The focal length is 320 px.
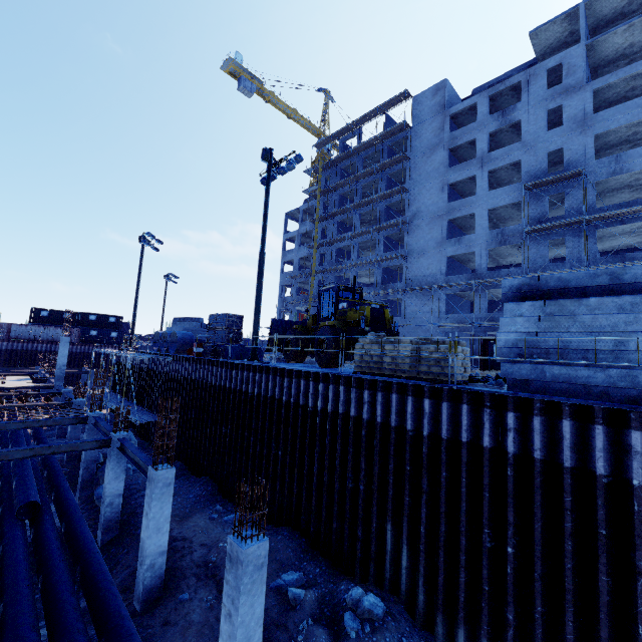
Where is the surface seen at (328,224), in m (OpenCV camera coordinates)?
(1.10, -14.20, 47.09)

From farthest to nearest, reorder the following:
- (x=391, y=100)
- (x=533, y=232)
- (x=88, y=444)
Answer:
(x=391, y=100) > (x=533, y=232) > (x=88, y=444)

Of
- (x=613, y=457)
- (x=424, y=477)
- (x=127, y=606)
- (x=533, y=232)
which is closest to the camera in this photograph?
(x=613, y=457)

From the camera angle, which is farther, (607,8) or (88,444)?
(607,8)

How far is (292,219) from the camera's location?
56219mm

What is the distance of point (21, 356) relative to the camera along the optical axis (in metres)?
44.1

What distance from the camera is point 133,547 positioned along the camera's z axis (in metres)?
12.2

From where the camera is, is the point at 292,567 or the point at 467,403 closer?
the point at 467,403

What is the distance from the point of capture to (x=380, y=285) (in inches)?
1544

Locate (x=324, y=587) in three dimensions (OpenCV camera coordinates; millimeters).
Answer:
(101, 7655, 9227)

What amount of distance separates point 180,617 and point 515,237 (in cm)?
3371

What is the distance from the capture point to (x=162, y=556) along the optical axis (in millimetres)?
9828

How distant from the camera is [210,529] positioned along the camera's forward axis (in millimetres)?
12406

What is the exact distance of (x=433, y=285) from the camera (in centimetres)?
3241

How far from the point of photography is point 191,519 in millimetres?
13430

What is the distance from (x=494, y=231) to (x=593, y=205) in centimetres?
729

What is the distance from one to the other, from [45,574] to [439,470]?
1154 centimetres

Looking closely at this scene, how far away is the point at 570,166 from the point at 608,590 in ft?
105

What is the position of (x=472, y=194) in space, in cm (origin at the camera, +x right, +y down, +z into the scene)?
(1764, -1473, 3725)

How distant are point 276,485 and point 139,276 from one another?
27.4m

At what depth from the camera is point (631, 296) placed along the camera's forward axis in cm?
655

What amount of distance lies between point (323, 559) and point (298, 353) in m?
9.40

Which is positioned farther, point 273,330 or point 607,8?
point 607,8
